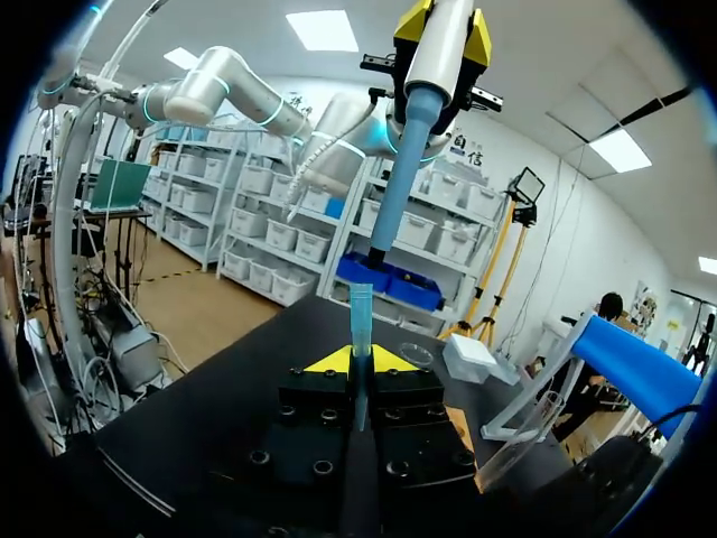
How far is point (539, 145) located from point (333, 253)? Give it in m.
=> About 2.61 meters.
Estimate how far from the lens point (333, 253) is. Give it in m.
=> About 1.91 meters.
For this image, is point (295, 385) less than 0.16 meters away from the camera? Answer yes or no.
=> Yes.
What distance separates point (472, 122) from the camera? Give it in m.
=> About 2.03 meters.
Depth of point (272, 150) from the viewer? Give it in m.
=> About 1.93 meters.
How far off is point (539, 145) from whoever took this picture? Give it in m.
=> About 1.91 meters.
In the actual world, point (272, 150) is how far from point (247, 302)? Give it in m.
=> About 1.43 meters.
How far does the camera sit from point (195, 206)? Give it in m.
=> About 2.22 meters.
